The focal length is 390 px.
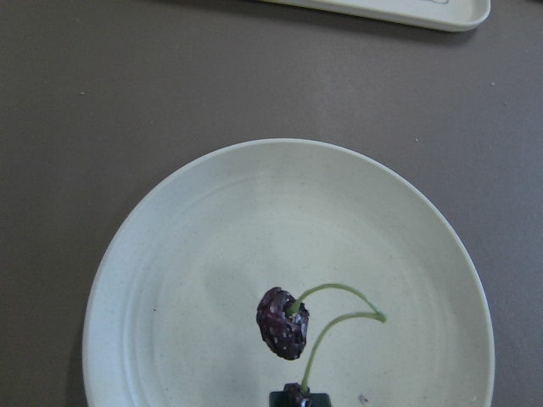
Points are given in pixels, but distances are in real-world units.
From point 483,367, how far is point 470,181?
0.402 ft

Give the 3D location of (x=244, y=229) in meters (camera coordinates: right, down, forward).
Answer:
(-0.016, 0.014, 0.231)

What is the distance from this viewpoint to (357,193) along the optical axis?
0.24m

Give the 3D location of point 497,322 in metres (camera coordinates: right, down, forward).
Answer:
(0.134, 0.069, 0.234)

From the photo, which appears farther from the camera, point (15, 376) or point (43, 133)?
point (43, 133)

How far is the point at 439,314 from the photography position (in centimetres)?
21.9

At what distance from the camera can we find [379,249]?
0.769 feet

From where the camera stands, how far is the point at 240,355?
206 millimetres

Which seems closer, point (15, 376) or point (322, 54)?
point (15, 376)

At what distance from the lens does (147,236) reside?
0.691 ft

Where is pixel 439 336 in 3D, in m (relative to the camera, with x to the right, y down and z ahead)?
(0.092, 0.072, 0.216)

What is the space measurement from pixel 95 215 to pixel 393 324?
0.591 ft

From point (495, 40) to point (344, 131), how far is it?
0.548 ft

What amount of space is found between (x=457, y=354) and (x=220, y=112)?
202 millimetres

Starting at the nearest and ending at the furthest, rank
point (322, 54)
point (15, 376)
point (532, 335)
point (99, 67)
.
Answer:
point (15, 376), point (532, 335), point (99, 67), point (322, 54)

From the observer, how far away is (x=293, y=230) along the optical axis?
9.24 inches

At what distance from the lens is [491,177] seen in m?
0.27

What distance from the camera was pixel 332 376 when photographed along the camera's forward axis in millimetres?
209

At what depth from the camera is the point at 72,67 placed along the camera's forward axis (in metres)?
0.26

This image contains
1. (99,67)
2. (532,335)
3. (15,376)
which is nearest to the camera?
(15,376)

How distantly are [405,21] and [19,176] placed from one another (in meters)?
0.29

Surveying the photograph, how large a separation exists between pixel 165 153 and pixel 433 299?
0.18 metres
